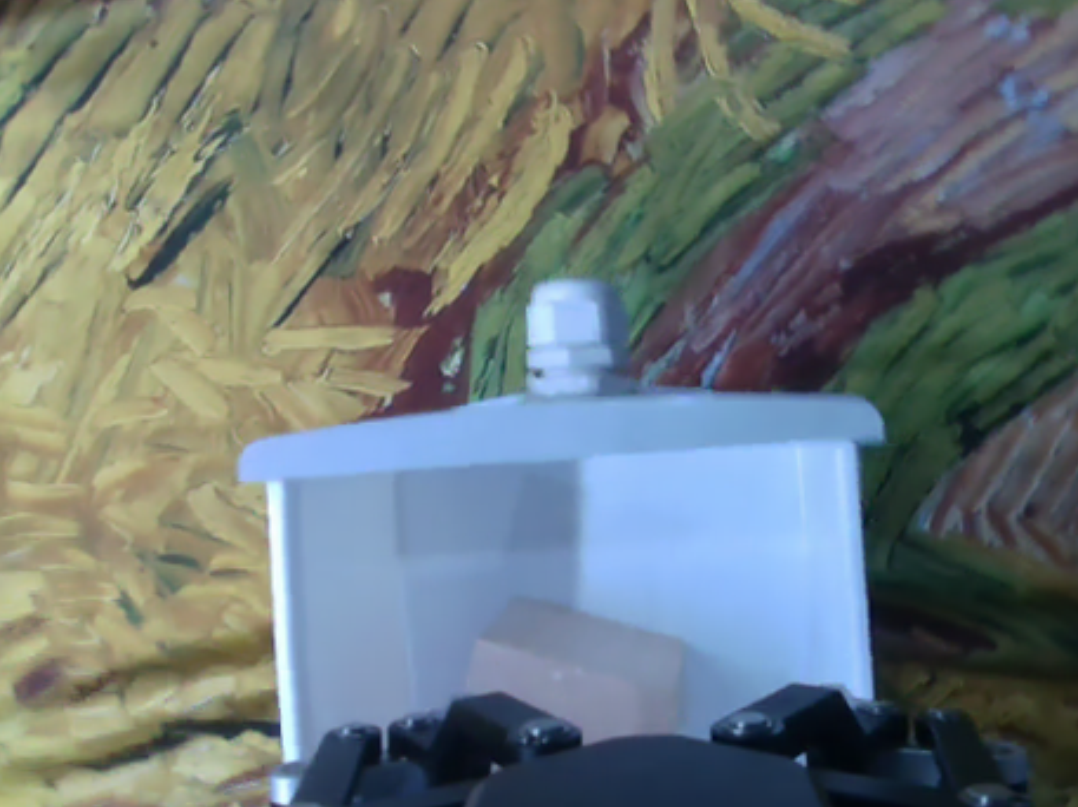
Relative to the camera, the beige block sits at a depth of 31.1 cm.
